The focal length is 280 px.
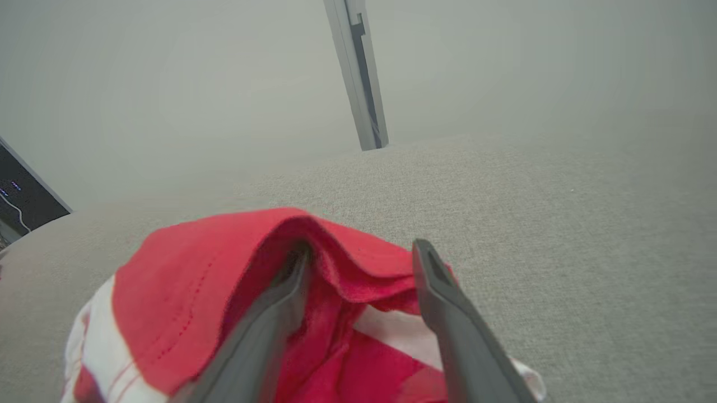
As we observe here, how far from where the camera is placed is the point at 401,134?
0.649 meters

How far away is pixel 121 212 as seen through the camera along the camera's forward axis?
38.8 centimetres

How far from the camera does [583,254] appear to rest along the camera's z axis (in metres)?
0.157

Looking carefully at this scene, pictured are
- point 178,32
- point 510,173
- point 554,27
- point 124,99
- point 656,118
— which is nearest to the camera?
point 510,173

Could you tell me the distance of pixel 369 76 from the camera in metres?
0.576

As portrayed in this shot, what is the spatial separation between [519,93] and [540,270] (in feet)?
1.815

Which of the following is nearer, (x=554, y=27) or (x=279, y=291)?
(x=279, y=291)

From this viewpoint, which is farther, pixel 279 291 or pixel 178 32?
pixel 178 32

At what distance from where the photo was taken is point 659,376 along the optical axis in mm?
105

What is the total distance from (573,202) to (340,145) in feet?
1.787

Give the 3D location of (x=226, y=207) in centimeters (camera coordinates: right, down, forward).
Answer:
(-14.5, -1.7, 30.4)

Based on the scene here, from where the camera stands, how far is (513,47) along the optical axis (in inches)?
20.13

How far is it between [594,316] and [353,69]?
0.584 metres

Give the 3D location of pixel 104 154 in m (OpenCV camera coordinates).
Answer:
(-0.694, -0.188, 0.733)

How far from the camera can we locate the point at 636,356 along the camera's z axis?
113mm

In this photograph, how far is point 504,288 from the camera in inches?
5.97

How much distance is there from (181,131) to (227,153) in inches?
4.60

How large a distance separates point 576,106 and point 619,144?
0.428 m

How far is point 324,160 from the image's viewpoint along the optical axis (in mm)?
359

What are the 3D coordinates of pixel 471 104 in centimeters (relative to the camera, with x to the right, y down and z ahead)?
(24.3, -25.6, 58.7)

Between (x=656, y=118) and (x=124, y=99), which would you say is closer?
(x=656, y=118)

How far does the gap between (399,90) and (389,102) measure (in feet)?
0.107

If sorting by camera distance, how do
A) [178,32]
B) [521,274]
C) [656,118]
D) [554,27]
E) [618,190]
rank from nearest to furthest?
[521,274] < [618,190] < [656,118] < [554,27] < [178,32]
